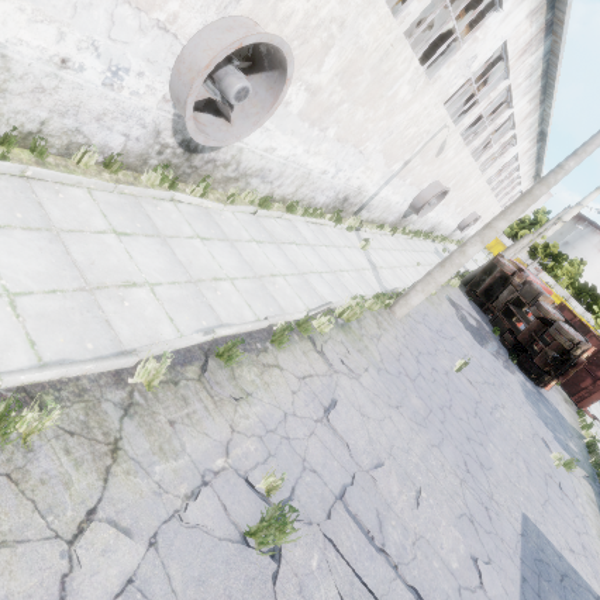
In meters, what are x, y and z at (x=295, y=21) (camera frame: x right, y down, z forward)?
(-0.09, -5.02, 7.56)

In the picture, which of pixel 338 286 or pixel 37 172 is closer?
pixel 37 172

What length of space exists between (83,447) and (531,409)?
17.2 m

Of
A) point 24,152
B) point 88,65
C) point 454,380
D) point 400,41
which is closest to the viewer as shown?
point 88,65

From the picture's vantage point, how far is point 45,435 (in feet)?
12.6

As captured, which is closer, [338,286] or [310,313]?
[310,313]

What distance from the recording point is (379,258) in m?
17.6

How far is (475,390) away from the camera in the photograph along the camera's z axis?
14196 mm

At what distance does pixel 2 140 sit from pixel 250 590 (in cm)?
617

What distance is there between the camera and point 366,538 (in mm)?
6128

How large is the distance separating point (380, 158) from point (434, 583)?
12.6 m

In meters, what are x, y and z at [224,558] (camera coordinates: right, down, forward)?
(-0.71, 2.32, 4.40)

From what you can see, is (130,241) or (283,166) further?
(283,166)

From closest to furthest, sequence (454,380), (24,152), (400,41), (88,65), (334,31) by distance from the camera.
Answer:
(88,65)
(24,152)
(334,31)
(400,41)
(454,380)

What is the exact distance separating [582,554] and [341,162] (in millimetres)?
11139

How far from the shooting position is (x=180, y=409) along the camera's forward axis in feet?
17.0

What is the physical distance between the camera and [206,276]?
7.48 metres

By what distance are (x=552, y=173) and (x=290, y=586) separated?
440 inches

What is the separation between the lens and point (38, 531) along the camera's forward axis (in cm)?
340

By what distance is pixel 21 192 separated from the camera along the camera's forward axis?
5.52 meters

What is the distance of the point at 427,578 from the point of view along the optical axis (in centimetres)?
644

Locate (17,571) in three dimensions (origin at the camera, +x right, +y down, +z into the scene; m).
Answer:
(-1.92, 1.80, 3.13)

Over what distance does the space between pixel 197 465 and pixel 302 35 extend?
746 cm
